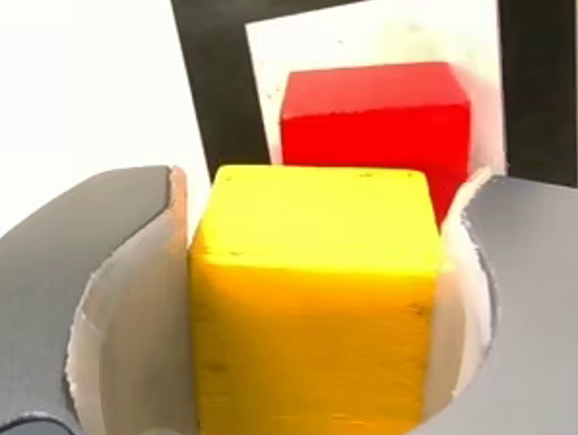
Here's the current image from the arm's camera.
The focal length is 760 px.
The red cube at <377, 123> and the yellow cube at <313, 305>: distance? Give it in centimeters. Format: JSON

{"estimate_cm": 6.1}

Pixel <76, 22> and pixel <321, 418>: distance? Give it in centimeters. Format: JSON

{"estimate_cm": 13.1}

Pixel <330, 420> and pixel <231, 199>: distance? Give it in centimeters. Format: JSON

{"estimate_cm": 4.0}

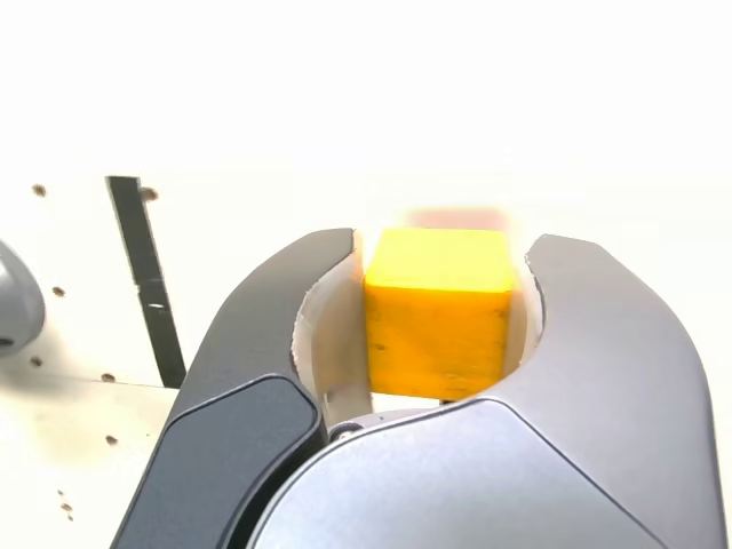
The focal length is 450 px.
Pixel <97, 128> and pixel <523, 55>: distance? Give it in centimeters. Format: JSON

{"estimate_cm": 20.6}

Pixel <414, 46> and pixel <134, 120>: distance? Give it in centimeters. Format: JSON

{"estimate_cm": 14.0}

Pixel <273, 79> and pixel <469, 49>: distance? Give it in centimeters. Format: JSON

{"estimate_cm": 8.8}

